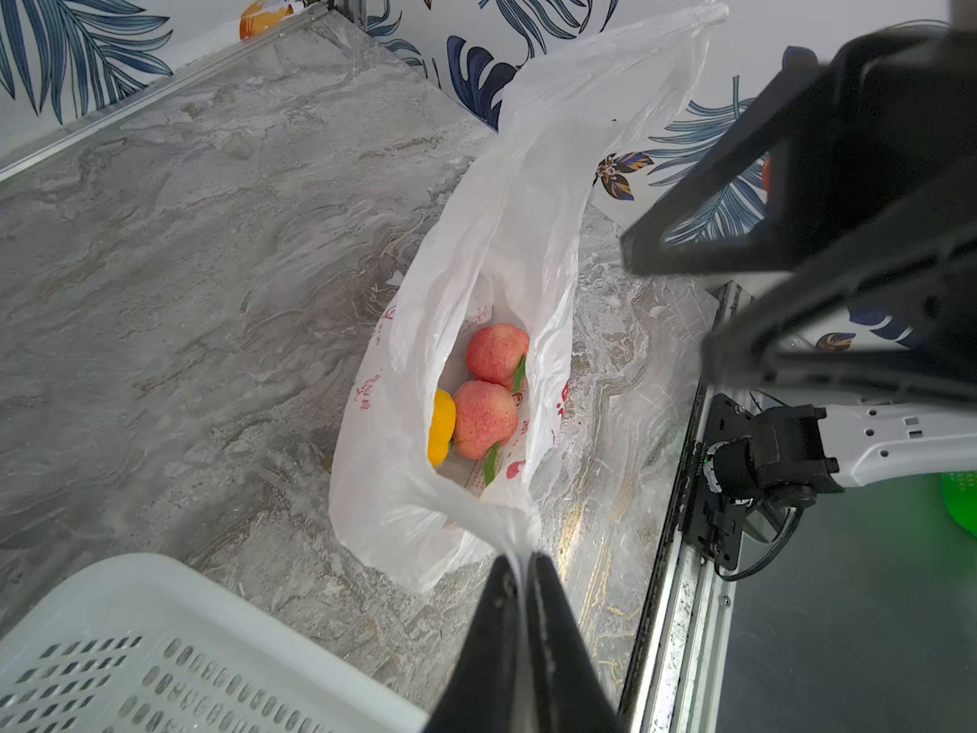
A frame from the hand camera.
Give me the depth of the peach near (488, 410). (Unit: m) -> 0.361
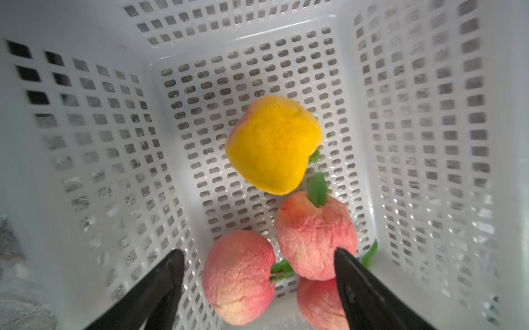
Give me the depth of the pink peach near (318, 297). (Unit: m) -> 0.161
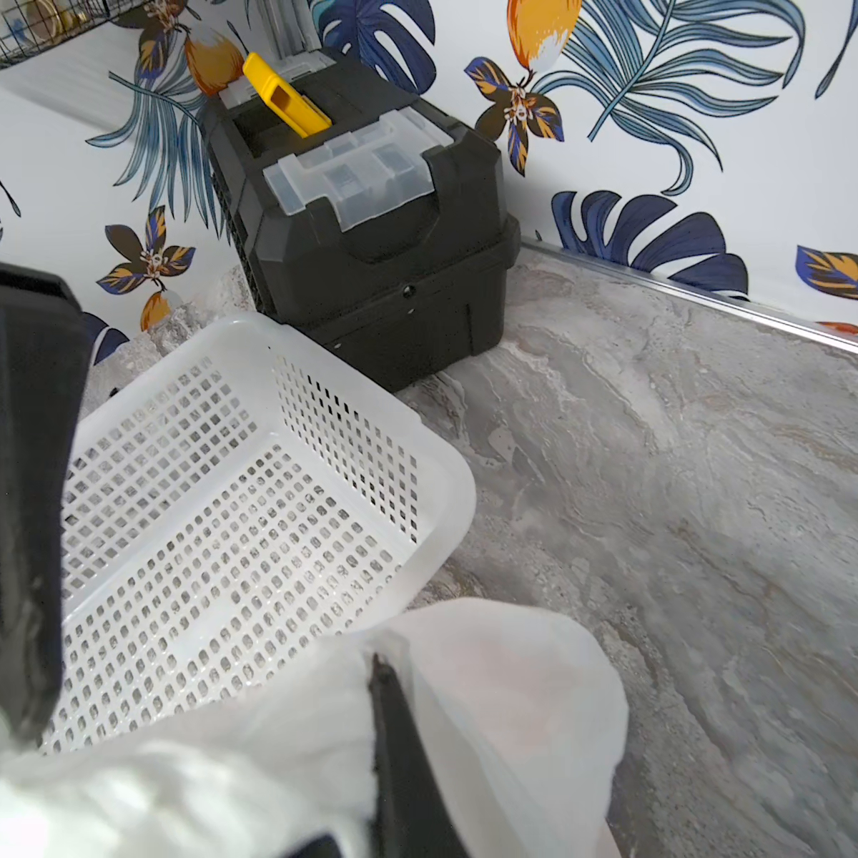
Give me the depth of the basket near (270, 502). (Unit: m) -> 0.399
